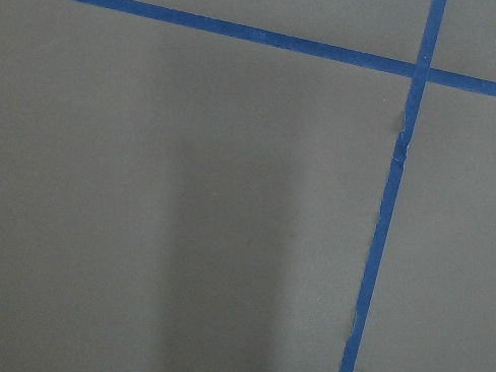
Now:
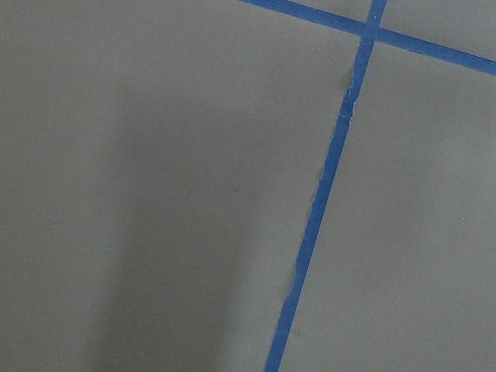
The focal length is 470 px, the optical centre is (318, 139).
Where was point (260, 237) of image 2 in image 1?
[320, 281]
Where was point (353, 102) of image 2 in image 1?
[406, 144]
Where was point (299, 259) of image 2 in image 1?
[359, 301]
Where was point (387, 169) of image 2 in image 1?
[444, 210]
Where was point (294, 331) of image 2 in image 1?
[357, 370]
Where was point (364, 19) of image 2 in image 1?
[414, 61]
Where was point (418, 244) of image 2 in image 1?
[477, 283]
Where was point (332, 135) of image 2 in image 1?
[387, 179]
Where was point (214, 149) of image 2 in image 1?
[272, 198]
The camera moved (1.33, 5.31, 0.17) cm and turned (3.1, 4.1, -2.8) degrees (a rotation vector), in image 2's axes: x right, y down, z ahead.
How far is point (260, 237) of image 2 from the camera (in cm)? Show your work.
Same point in image 1: (320, 281)
Lens distortion: small
Without the rotation = (320, 281) rotated by (-3.1, -4.1, 2.8) degrees = (278, 309)
Shift in y = 309 − 237 = 72 px
Pixels from centre = 309 − 139 = 170 px
Depth = (focal length × move down − pixels from centre × move ahead) ÷ shift = (470 × 5.31 − 170 × 0.17) ÷ 72 = (2495.7 − 28.9) ÷ 72 = 2466.8 ÷ 72 = 34.3 cm
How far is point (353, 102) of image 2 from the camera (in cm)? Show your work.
Same point in image 1: (406, 144)
Lens distortion: small
Without the rotation = (406, 144) rotated by (-3.1, -4.1, 2.8) degrees = (371, 173)
Shift in y = 173 − 102 = 71 px
Pixels from centre = 173 − 139 = 34 px
Depth = (focal length × move down − pixels from centre × move ahead) ÷ shift = (470 × 5.31 − 34 × 0.17) ÷ 71 = (2495.7 − 5.78) ÷ 71 = 2489.92 ÷ 71 = 35.1 cm
